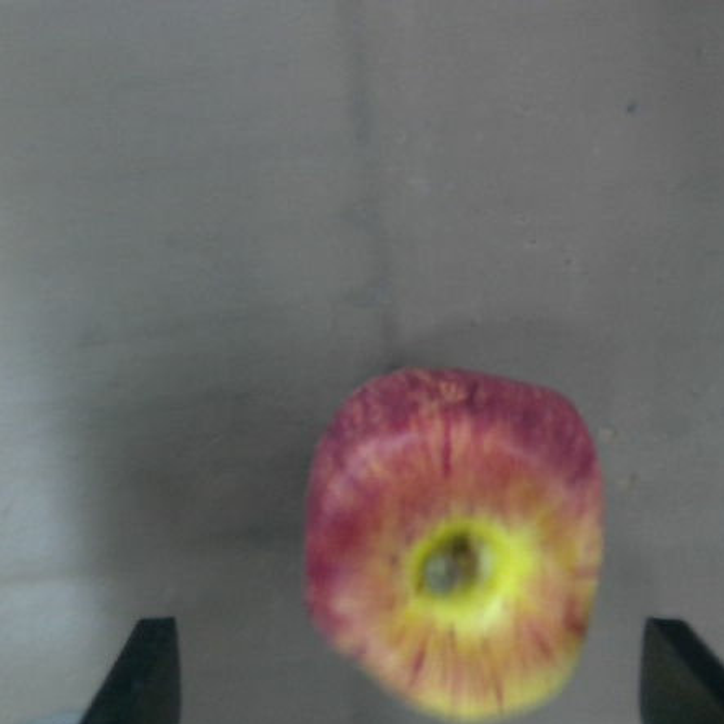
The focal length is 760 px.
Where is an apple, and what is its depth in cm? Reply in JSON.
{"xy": [455, 502], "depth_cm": 17.5}
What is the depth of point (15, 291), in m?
0.234
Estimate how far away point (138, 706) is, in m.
0.120
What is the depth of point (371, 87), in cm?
22.1
